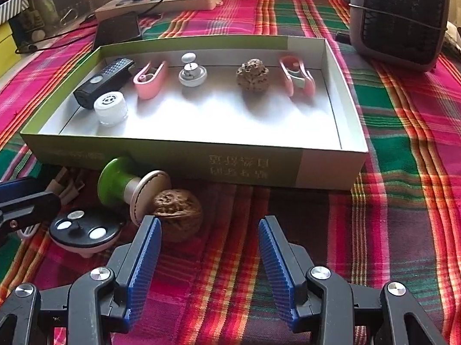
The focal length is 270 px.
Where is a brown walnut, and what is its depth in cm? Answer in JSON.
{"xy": [177, 209], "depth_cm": 13.2}
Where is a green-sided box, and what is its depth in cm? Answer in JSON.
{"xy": [330, 163], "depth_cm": 13.3}
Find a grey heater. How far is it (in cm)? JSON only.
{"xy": [399, 9], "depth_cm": 19.0}
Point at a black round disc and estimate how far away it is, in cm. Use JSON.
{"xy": [85, 234], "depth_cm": 12.9}
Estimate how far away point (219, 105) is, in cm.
21.8
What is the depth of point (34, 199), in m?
0.14
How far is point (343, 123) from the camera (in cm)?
17.0
